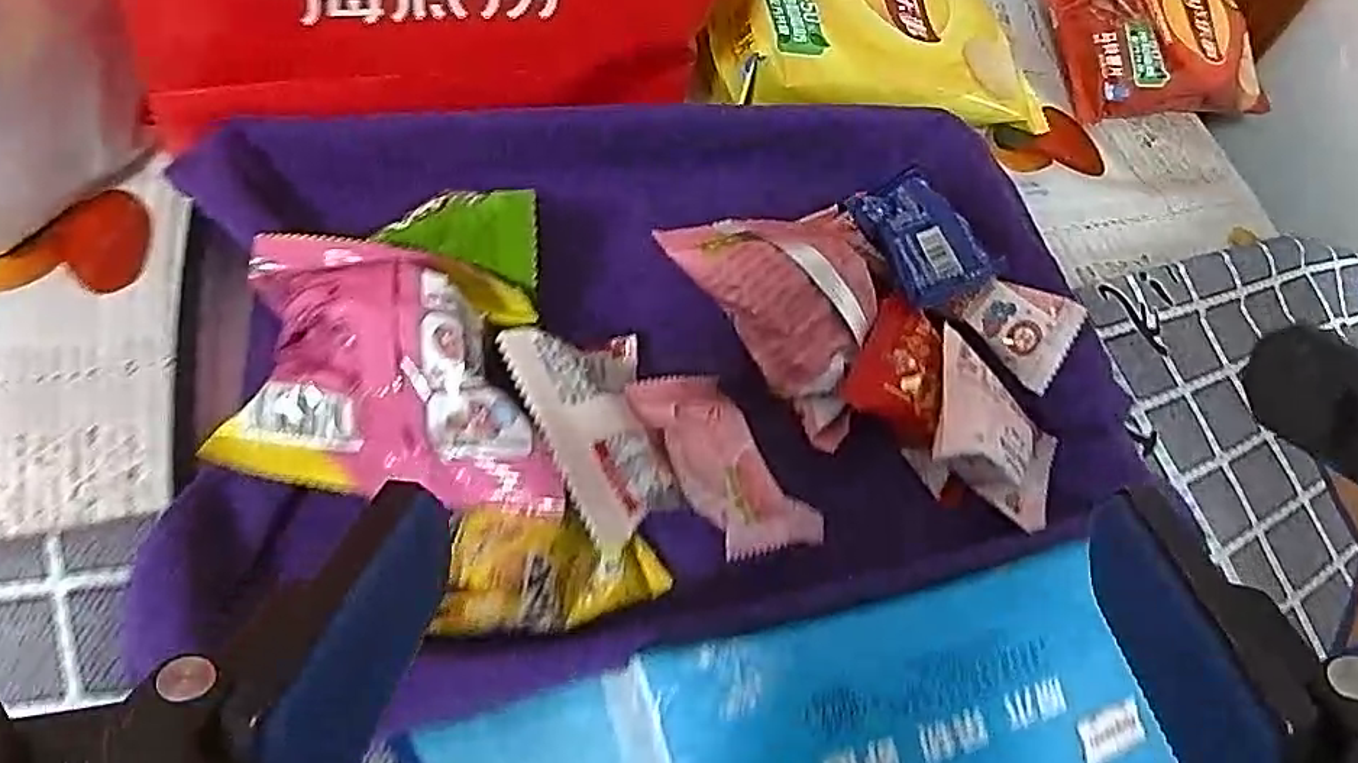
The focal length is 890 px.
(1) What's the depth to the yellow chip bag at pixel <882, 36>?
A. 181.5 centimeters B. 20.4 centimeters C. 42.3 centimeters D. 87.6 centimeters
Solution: C
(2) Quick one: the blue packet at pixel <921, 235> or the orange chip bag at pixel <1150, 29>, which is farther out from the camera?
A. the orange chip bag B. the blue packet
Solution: A
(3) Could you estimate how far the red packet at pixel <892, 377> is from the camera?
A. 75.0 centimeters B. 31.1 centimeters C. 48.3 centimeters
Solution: B
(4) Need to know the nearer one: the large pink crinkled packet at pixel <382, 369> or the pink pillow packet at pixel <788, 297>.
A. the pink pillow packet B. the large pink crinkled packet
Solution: B
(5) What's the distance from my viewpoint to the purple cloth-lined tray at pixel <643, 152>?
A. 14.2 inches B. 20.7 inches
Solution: A
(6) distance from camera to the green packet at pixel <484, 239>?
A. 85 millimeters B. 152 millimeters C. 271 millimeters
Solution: C
